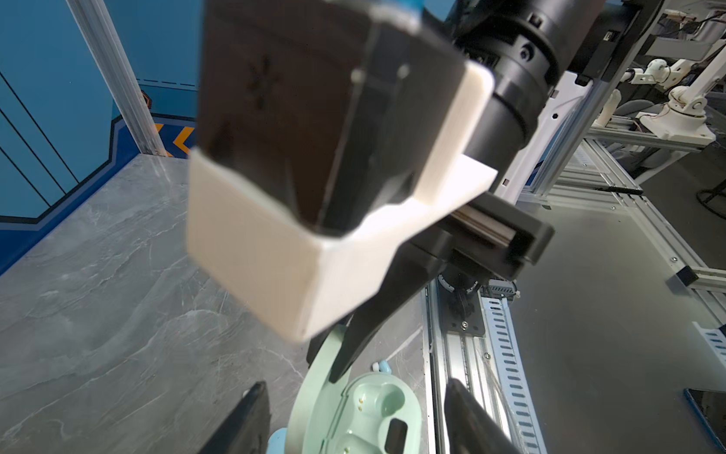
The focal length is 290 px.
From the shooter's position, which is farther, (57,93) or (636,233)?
(636,233)

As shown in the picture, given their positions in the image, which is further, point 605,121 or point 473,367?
point 605,121

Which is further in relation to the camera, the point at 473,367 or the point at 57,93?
the point at 57,93

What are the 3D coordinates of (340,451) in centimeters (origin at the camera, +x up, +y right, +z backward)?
(-9.6, -1.1, -13.2)

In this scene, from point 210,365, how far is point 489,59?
0.463 metres

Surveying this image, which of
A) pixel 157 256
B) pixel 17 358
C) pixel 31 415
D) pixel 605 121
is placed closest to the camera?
pixel 31 415

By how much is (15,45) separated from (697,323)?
49.89 inches

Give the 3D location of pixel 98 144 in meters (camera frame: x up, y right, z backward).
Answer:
(0.175, -0.599, -0.654)

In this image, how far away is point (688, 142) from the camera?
3.037ft

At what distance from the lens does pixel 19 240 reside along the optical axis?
1.698 feet

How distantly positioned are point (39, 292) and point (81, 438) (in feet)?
0.856

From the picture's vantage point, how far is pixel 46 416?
0.352 m

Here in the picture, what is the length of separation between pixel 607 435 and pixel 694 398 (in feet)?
0.538

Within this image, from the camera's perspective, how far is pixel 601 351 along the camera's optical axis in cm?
47.2

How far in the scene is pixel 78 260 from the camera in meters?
0.507

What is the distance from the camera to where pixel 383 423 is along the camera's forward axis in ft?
0.465

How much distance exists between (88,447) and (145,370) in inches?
3.39

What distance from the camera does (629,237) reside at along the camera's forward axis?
663mm

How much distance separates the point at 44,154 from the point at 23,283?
237mm

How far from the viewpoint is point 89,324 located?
1.420 feet

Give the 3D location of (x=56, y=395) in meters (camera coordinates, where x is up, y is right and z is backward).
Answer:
(-0.204, -0.395, -0.367)

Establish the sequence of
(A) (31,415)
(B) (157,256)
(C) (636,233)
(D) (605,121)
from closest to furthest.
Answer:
1. (A) (31,415)
2. (B) (157,256)
3. (C) (636,233)
4. (D) (605,121)

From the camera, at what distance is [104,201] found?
612 mm
